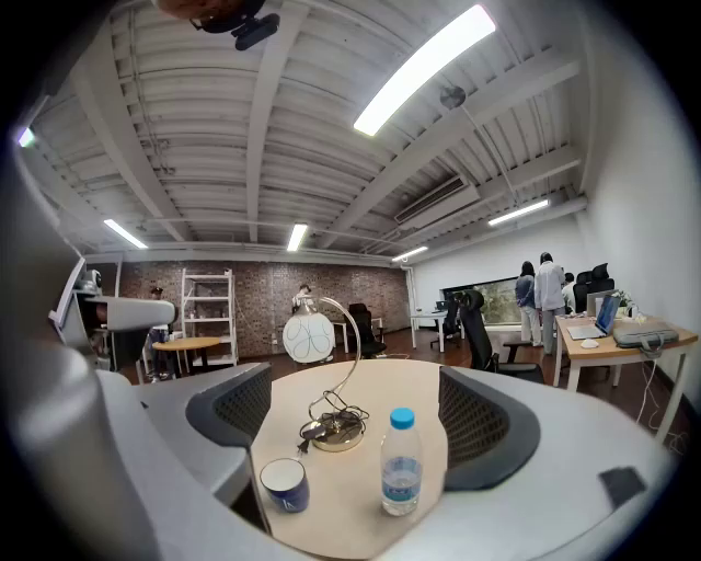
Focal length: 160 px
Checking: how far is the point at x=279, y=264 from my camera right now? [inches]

around 163.3 in

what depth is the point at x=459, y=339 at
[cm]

around 384.9 cm

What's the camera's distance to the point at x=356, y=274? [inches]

around 211.4 in

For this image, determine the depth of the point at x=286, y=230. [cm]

around 353.2 cm

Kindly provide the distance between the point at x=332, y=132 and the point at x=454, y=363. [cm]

around 383.5 cm

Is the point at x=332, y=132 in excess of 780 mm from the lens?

yes

